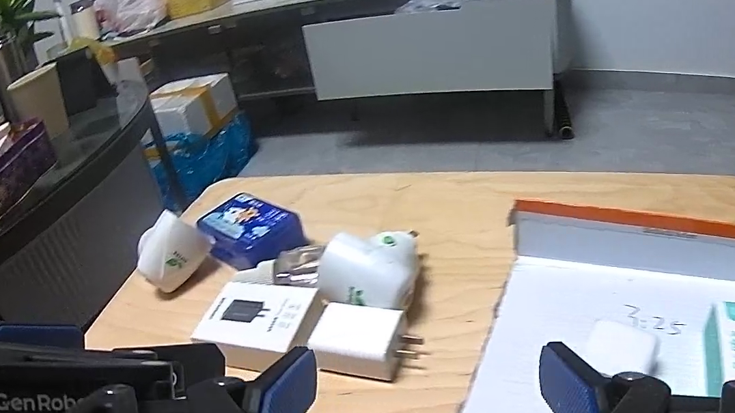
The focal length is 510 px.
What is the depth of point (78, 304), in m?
0.565
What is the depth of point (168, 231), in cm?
36.6
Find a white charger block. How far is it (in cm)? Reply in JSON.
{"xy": [354, 340], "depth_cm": 29.2}
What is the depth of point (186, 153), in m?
1.194
